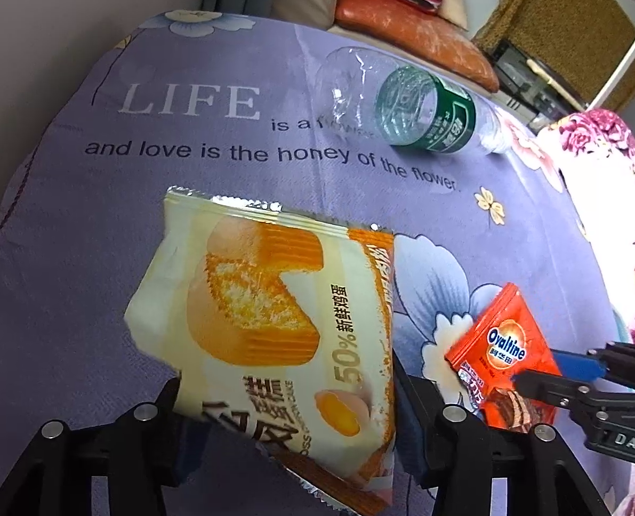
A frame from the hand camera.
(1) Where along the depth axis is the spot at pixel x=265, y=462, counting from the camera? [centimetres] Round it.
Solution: ~12 centimetres.
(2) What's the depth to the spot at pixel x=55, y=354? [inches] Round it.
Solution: ~4 inches.
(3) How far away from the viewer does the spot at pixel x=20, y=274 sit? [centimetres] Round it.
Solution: ~11 centimetres.
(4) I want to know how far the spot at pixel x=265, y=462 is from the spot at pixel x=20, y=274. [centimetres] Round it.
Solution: ~15 centimetres.
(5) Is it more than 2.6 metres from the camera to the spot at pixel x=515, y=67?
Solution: No.
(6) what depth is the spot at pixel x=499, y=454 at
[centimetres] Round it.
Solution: ~6 centimetres.
